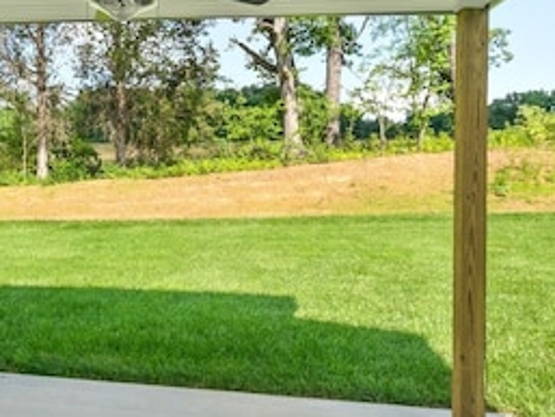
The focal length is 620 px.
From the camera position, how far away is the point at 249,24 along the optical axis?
42.9 feet

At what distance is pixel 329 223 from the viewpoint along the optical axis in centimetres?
919

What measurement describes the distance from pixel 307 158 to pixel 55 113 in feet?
17.0

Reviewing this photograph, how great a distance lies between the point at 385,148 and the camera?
40.6ft

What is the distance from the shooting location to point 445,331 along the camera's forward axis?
16.5 ft

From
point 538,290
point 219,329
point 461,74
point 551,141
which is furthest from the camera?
point 551,141

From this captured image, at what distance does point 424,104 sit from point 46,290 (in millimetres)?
9801

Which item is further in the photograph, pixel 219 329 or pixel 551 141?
pixel 551 141

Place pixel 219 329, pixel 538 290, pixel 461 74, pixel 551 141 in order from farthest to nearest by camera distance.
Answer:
pixel 551 141
pixel 538 290
pixel 219 329
pixel 461 74

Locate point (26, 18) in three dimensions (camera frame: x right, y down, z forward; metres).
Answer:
(-1.34, -1.03, 3.13)

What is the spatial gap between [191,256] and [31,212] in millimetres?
3578

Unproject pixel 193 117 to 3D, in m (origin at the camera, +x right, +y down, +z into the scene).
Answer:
(-1.73, -1.85, 12.63)

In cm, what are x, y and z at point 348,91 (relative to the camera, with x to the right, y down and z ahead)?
(135, -241, 1352)

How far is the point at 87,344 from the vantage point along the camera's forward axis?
13.3 feet

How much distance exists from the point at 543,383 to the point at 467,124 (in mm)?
1892

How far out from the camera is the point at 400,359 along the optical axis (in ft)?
14.1

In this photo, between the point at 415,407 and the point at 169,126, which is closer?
the point at 415,407

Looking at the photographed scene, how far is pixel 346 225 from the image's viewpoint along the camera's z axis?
358 inches

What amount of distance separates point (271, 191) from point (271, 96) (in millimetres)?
3456

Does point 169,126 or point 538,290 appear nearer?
point 538,290

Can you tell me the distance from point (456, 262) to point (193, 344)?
188 centimetres

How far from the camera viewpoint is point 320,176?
10.7 metres

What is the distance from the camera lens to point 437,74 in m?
13.6
